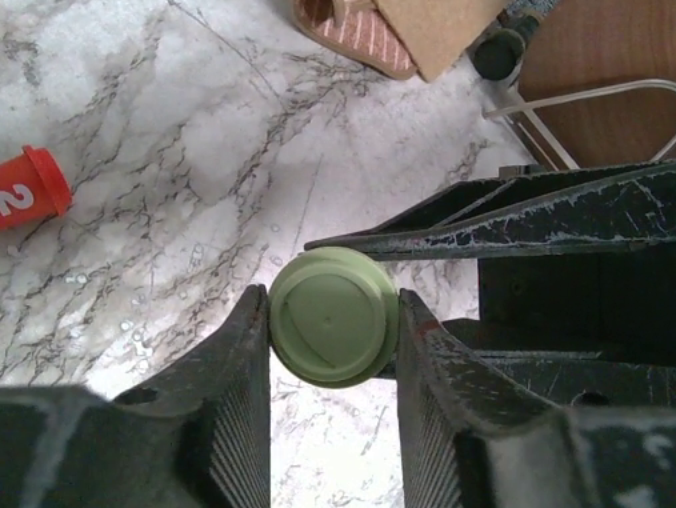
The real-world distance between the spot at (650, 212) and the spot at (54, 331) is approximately 26 cm.
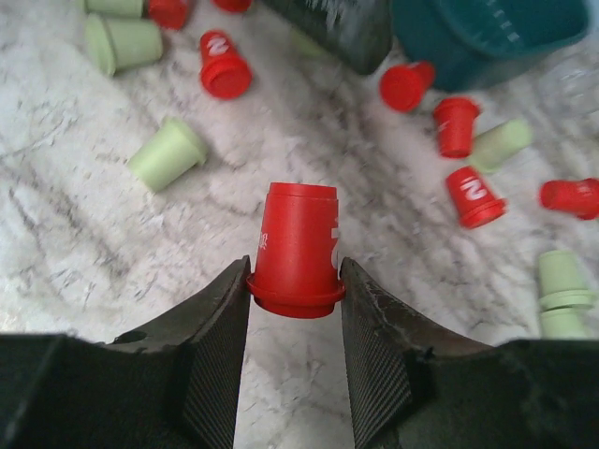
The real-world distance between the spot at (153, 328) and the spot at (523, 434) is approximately 7 cm.
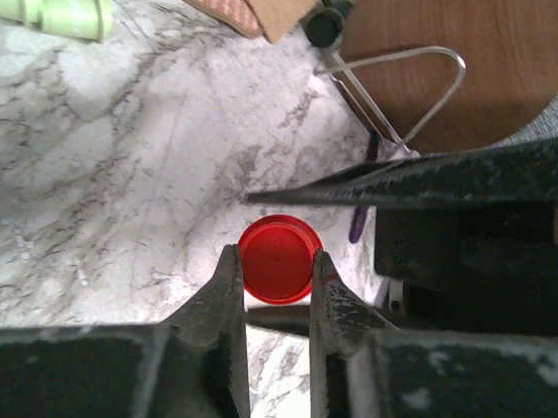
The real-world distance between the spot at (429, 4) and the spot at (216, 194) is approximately 30 cm.
